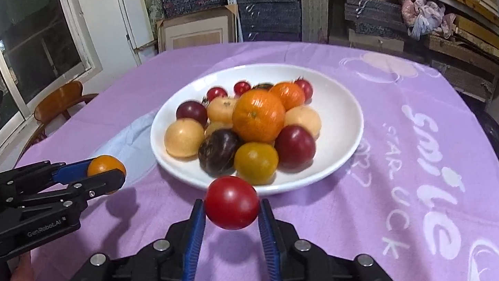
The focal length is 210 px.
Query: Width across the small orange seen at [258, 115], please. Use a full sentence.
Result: The width across the small orange seen at [258, 115] works out to 1.8 inches.
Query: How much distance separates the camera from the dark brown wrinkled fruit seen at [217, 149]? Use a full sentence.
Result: Relative to the camera, the dark brown wrinkled fruit seen at [217, 149] sits at a depth of 7.9 inches.
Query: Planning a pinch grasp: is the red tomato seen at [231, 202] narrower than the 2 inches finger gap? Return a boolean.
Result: True
